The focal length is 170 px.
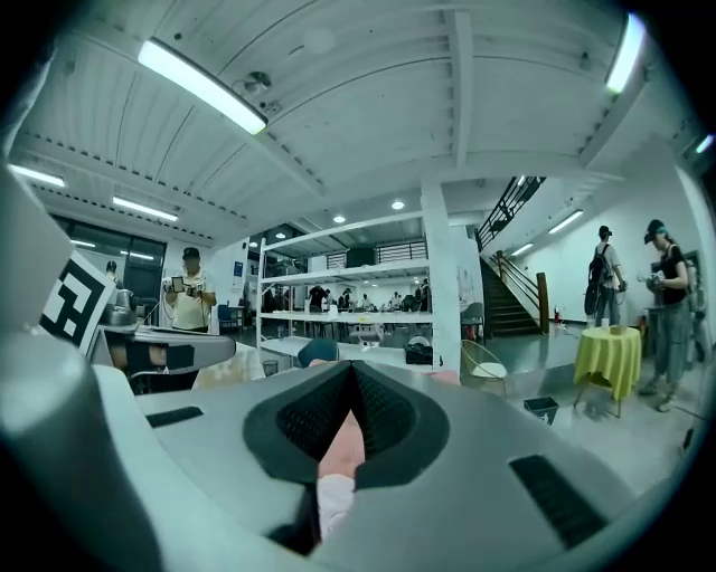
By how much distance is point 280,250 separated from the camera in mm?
2035

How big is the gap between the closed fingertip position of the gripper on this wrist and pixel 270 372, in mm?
2500

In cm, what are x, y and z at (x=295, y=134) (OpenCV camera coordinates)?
(-62.9, -151.5, 135.6)

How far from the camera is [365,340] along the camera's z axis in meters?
2.252

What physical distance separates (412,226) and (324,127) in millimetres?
1322

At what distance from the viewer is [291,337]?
2175 mm

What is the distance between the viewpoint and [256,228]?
3.020m

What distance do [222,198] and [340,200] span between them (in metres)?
1.977

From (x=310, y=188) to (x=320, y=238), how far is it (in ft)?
2.859

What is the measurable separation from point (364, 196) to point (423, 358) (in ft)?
6.792

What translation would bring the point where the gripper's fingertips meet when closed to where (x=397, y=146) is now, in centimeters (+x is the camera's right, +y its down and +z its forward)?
(46.7, -158.1, 148.3)

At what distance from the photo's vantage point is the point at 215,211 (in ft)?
7.878

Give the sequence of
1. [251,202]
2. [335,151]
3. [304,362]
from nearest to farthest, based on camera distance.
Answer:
1. [304,362]
2. [335,151]
3. [251,202]

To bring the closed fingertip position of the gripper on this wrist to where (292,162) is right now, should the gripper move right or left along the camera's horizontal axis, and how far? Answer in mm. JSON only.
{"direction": "left", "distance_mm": 744}

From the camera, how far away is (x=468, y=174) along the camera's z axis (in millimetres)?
1606

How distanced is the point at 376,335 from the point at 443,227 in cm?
156.9

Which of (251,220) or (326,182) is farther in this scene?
(251,220)

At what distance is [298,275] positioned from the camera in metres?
1.687

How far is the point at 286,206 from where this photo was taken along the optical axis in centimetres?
259.6

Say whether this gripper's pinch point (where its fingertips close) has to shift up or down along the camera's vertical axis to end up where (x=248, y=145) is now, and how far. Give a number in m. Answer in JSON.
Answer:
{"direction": "up", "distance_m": 1.537}

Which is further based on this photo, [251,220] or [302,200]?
[251,220]

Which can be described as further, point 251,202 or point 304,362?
point 251,202

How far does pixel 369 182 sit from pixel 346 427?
7.974 ft

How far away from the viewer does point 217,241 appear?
3.513 m

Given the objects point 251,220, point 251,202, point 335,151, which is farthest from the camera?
point 251,220

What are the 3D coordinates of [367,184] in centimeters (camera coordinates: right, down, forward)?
(13.9, -129.2, 207.3)

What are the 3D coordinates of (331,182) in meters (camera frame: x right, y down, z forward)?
(-0.363, -1.420, 2.208)
